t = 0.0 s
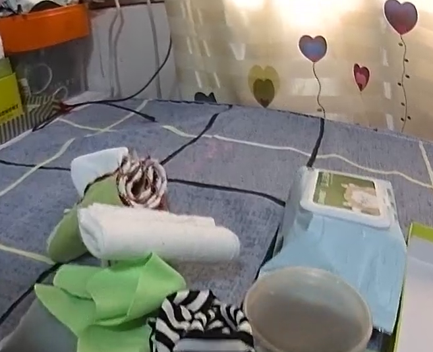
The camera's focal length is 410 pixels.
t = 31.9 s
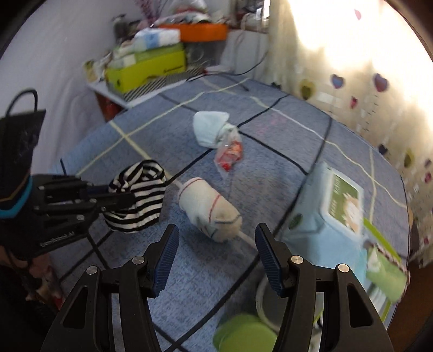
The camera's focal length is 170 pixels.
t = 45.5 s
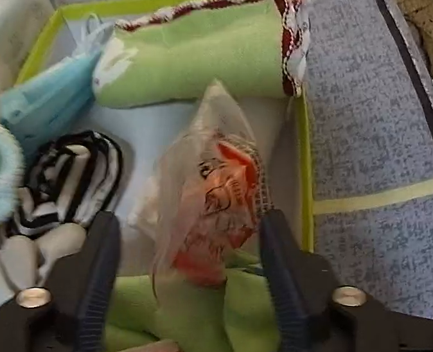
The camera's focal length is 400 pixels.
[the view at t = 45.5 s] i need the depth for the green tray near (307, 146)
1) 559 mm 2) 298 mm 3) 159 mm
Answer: 3
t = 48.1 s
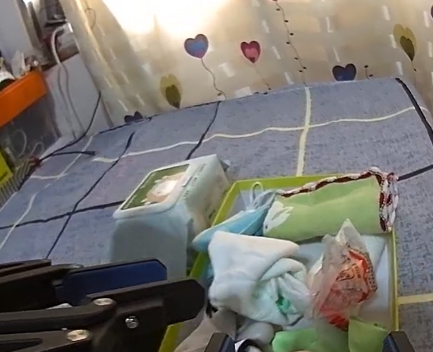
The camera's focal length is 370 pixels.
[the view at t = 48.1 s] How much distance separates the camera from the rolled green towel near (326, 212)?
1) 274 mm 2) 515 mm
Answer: 1
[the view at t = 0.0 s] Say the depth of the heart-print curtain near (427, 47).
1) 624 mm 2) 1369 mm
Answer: 1
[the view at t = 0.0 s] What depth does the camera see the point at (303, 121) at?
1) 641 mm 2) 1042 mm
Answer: 1
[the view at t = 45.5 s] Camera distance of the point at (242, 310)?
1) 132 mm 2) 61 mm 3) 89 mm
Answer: 1
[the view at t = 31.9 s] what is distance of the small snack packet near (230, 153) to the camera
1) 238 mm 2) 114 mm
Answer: 1
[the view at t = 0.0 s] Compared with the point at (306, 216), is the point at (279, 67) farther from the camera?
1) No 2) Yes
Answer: 2
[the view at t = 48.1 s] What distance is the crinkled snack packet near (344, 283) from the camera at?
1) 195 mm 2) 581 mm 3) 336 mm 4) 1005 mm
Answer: 1
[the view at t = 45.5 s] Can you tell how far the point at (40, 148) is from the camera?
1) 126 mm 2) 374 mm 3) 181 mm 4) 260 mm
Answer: 3
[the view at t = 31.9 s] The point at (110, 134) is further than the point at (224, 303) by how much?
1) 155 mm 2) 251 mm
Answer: 1
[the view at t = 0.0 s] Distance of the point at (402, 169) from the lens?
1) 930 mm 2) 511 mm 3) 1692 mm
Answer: 2
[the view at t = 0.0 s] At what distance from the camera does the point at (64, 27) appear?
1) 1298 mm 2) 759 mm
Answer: 2
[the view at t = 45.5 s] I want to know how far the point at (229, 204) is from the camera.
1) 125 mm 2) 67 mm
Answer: 1
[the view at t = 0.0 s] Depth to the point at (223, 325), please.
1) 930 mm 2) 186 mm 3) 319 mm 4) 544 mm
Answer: 2
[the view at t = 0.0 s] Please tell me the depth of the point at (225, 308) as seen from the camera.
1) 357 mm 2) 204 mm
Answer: 2
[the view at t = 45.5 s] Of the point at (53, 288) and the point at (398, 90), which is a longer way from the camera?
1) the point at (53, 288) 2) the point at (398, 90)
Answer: 2
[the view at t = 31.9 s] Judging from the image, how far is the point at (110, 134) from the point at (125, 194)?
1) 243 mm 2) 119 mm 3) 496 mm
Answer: 1
